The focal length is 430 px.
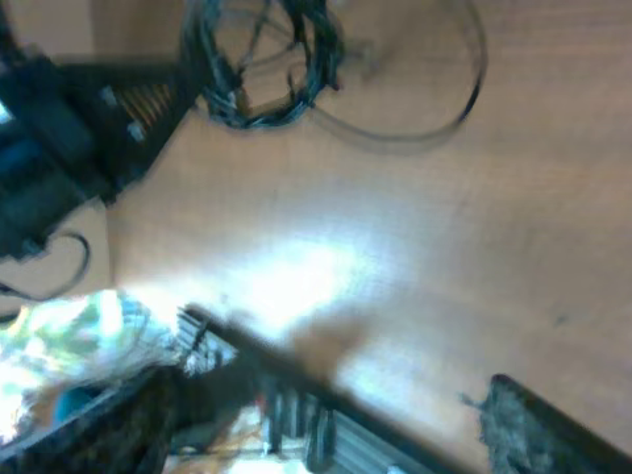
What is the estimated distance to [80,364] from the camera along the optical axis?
273.1cm

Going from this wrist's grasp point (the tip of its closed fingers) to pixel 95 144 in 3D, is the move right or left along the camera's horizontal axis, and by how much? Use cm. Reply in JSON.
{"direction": "left", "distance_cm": 10.9}

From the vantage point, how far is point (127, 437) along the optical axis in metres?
0.07

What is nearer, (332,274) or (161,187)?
(332,274)

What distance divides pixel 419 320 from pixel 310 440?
20.3 centimetres

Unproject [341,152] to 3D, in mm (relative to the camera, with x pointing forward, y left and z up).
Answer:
(407, -25, 81)

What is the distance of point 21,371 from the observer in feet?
9.47

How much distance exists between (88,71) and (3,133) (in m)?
0.05

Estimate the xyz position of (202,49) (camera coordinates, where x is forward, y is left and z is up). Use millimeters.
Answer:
(249, 66, 109)

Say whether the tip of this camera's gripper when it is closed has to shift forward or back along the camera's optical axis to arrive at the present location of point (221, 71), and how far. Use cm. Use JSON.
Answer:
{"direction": "forward", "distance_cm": 16.0}

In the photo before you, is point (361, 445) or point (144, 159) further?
point (361, 445)

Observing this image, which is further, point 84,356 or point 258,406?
point 84,356

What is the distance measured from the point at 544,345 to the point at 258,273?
0.34 meters

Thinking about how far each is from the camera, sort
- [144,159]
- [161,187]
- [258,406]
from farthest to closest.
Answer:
[161,187] → [258,406] → [144,159]

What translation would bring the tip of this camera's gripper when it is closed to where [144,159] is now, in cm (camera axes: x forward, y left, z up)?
(12.9, 9.2, 7.4)

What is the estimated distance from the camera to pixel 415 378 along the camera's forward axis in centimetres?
38.0

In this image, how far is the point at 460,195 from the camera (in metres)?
0.32

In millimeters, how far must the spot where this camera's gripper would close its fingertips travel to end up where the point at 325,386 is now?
400

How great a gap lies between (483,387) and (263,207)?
30.6 centimetres

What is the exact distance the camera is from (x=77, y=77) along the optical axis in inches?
8.22

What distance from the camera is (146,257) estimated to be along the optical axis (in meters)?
0.80

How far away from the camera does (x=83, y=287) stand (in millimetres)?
916

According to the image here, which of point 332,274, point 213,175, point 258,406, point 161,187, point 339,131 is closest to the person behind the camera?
point 339,131

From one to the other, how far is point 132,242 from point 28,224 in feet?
2.21

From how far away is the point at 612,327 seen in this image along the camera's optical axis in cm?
25.8

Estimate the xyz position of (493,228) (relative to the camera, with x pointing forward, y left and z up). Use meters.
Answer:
(0.307, -0.130, 0.006)

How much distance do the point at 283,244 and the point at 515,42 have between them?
307mm
